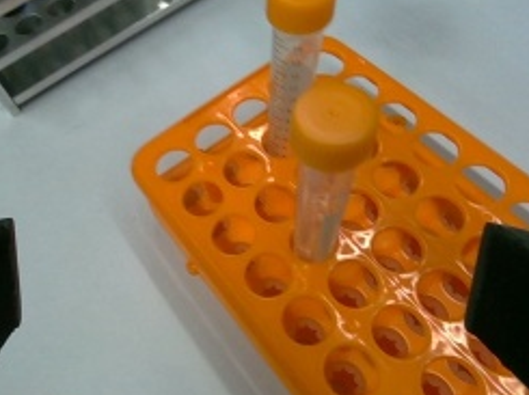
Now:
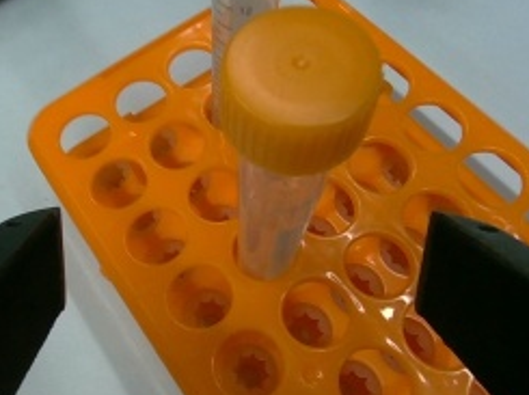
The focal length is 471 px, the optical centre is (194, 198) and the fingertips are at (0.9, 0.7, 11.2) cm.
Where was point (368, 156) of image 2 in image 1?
[389, 174]
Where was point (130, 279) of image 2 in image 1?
[217, 266]
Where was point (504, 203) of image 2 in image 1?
[493, 202]
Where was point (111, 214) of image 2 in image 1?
[198, 220]
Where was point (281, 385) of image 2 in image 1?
[330, 333]
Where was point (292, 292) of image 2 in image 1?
[334, 270]
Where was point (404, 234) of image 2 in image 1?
[415, 225]
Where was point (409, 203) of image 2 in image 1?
[419, 205]
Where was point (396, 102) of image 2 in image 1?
[408, 131]
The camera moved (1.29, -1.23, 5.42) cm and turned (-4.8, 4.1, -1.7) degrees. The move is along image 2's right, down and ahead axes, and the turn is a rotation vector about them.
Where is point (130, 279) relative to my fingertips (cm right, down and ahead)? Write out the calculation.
In image 1: (217, 266)
Lens distortion: small
Corrected for the turn = (217, 266) rotated by (4.8, -4.1, 1.7) degrees = (182, 226)
Disparity in y = 226 - 279 = -53 px
Pixels from centre = 226 - 198 = 28 px
Depth = (focal length · move down - pixels from centre · move ahead) / disparity = (471 · (-1.23) - 28 · 5.42) / (-53) = (-579.33 - 151.76) / (-53) = -731.09 / (-53) = 13.8 cm
Right of the camera = (x - centre x) · depth / focal length = (130 - 194) · 13.8 / 471 = -1.9 cm
Down from the camera = (y - centre y) · depth / focal length = (279 - 198) · 13.8 / 471 = 2.4 cm
From the fingertips = (right, down, depth) - fingertips = (-1.9, 2.4, 13.8) - (0.9, 0.7, 11.2) = (-2.8, 1.7, 2.6) cm
Between the fingers? no
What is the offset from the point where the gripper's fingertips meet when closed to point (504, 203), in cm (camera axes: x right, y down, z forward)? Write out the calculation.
In image 1: (493, 202)
Lens distortion: small
Corrected for the turn = (493, 202) rotated by (4.8, -4.1, 1.7) degrees = (449, 171)
Disparity in x = 449 - 504 = -55 px
Pixels from centre = 449 - 194 = 255 px
Depth = (focal length · move right - pixels from centre · move ahead) / disparity = (471 · 1.29 - 255 · 5.42) / (-55) = (607.59 - 1382.1) / (-55) = -774.51 / (-55) = 14.1 cm
Right of the camera = (x - centre x) · depth / focal length = (504 - 194) · 14.1 / 471 = 9.3 cm
Down from the camera = (y - centre y) · depth / focal length = (203 - 198) · 14.1 / 471 = 0.1 cm
From the fingertips = (right, down, depth) - fingertips = (9.3, 0.1, 14.1) - (0.9, 0.7, 11.2) = (8.4, -0.6, 2.9) cm
Between the fingers? no
